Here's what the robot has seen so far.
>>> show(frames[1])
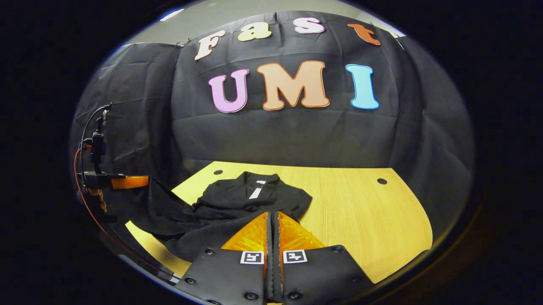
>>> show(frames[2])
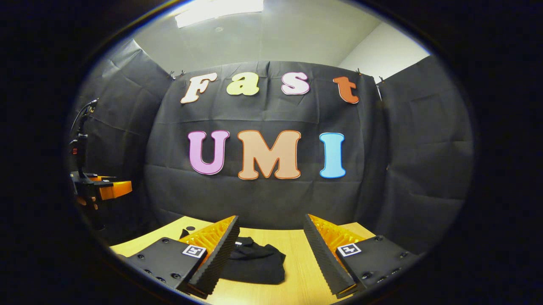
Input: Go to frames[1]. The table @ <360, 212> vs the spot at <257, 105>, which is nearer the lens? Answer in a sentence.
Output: That would be the table @ <360, 212>.
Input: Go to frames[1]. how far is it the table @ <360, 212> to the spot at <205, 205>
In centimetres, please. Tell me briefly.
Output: 48.9 centimeters or so.
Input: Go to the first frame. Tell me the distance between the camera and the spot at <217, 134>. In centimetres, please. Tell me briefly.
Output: Roughly 88.6 centimeters.
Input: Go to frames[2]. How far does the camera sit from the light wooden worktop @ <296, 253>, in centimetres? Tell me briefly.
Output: Estimated at 47.4 centimeters.
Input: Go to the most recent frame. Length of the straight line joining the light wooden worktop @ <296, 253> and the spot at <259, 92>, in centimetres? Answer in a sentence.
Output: They're about 105.3 centimeters apart.
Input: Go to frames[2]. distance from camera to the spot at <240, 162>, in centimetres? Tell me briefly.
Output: 79.5 centimeters or so.
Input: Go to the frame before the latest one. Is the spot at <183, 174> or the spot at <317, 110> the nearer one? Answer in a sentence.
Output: The spot at <317, 110> is closest.
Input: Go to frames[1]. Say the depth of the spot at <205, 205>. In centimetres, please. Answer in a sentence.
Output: Its depth is about 39.2 centimeters.
